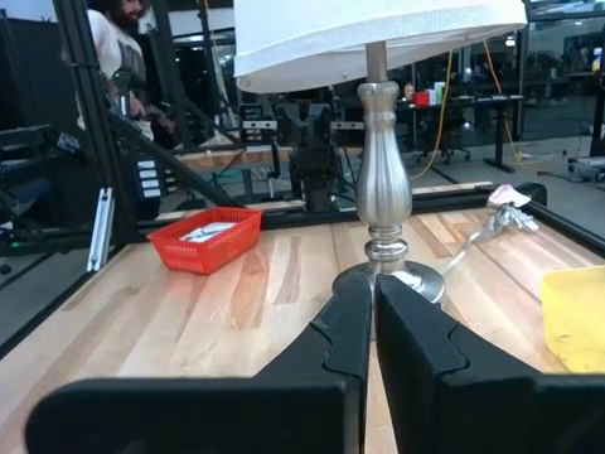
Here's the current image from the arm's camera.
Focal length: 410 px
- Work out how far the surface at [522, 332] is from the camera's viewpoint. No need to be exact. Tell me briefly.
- Somewhere near 389 millimetres.
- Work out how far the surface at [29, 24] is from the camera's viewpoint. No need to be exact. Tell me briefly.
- Somewhere near 3046 millimetres.
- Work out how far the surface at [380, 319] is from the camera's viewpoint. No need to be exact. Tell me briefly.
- Somewhere near 93 millimetres.
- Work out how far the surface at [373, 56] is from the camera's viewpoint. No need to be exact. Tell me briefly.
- Somewhere near 340 millimetres.
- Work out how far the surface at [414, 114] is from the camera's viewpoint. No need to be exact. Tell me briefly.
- Somewhere near 4218 millimetres.
